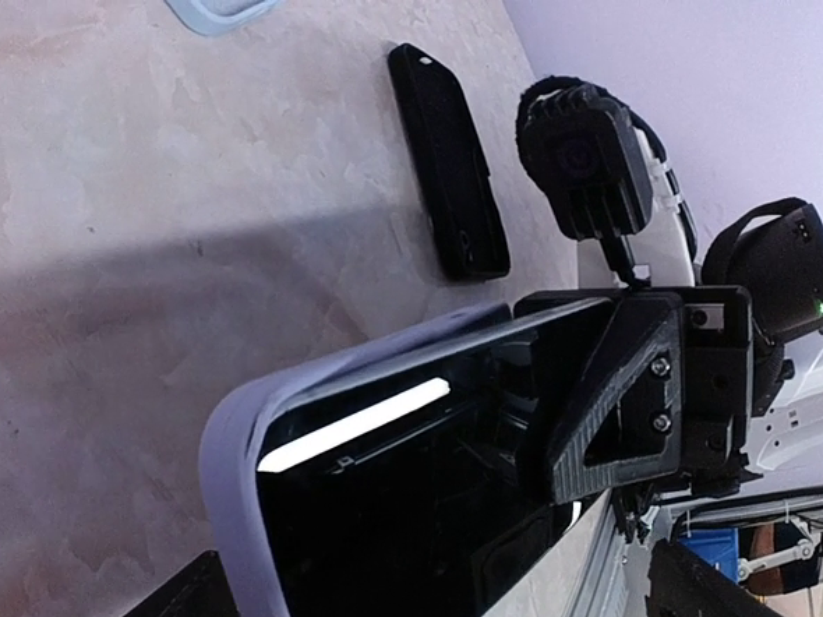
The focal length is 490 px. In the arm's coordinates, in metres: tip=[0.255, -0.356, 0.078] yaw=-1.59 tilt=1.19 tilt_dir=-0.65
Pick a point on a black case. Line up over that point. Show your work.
Black case: at (444, 143)
Going straight down, the gripper lands at: (430, 579)
Error right in the picture ≈ 0.099 m
Error up in the picture ≈ 0.231 m
Picture right, in the arm's axes = (cos(yaw), sin(yaw)) = (cos(-1.59), sin(-1.59)) = (-0.019, -1.000)
Picture up, in the arm's axes = (-sin(yaw), cos(yaw)) = (1.000, -0.019)
Move = error right × picture right + error up × picture up = 0.099 × (-0.019, -1.000) + 0.231 × (1.000, -0.019) = (0.229, -0.103) m
New position = tip + move = (0.255, -0.356) + (0.229, -0.103) = (0.484, -0.459) m
Length of the move = √(0.229² + (-0.103)²) = 0.251 m
Lined up before moving (within 0.02 m)? 0.251 ≥ 0.02, so no
